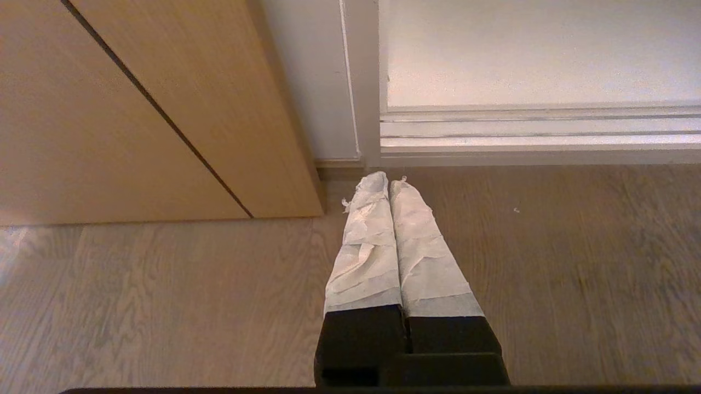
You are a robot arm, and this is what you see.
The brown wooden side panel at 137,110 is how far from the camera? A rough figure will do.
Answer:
Roughly 45 centimetres from the viewpoint.
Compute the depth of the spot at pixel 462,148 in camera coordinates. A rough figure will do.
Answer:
That's 77 centimetres.
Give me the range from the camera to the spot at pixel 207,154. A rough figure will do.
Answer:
Looks like 55 centimetres.
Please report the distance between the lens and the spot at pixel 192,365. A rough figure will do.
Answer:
The spot at pixel 192,365 sits about 68 centimetres away.
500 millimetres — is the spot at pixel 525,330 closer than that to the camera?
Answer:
No.
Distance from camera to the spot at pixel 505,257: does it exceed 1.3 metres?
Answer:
No.
